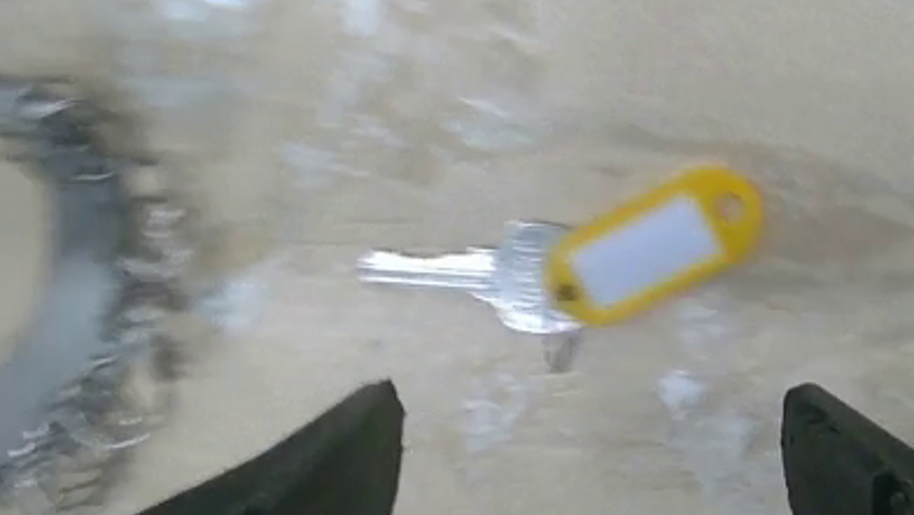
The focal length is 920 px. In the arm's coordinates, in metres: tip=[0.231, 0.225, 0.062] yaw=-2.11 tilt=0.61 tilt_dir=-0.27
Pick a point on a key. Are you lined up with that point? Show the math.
Key: pixel (497, 276)
Spot straight below the gripper: (635, 308)
Error right in the image: about -0.031 m
Error up in the image: about 0.006 m
Image right, in the arm's axes = (cos(yaw), sin(yaw)) = (cos(-2.11), sin(-2.11)) = (-0.513, -0.858)
Image up, in the arm's axes = (-sin(yaw), cos(yaw)) = (0.858, -0.513)
Move = error right * image right + error up * image up = -0.031 * (-0.513, -0.858) + 0.006 * (0.858, -0.513) = (0.021, 0.024) m
Goal = tip + move = (0.231, 0.225) + (0.021, 0.024) = (0.252, 0.249) m
Distance to move = sqrt(0.021^2 + 0.024^2) = 0.032 m
Lined up (within 0.02 m)? 0.032 >= 0.02, so no
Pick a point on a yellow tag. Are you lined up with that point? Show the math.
Yellow tag: pixel (695, 224)
Spot straight below the gripper: (635, 308)
Error right in the image: about 0.013 m
Error up in the image: about 0.019 m
Image right, in the arm's axes = (cos(yaw), sin(yaw)) = (cos(-2.11), sin(-2.11)) = (-0.513, -0.858)
Image up, in the arm's axes = (-sin(yaw), cos(yaw)) = (0.858, -0.513)
Move = error right * image right + error up * image up = 0.013 * (-0.513, -0.858) + 0.019 * (0.858, -0.513) = (0.010, -0.021) m
Goal = tip + move = (0.231, 0.225) + (0.010, -0.021) = (0.241, 0.204) m
Distance to move = sqrt(0.010^2 + (-0.021)^2) = 0.023 m
Lined up (within 0.02 m)? 0.023 >= 0.02, so no
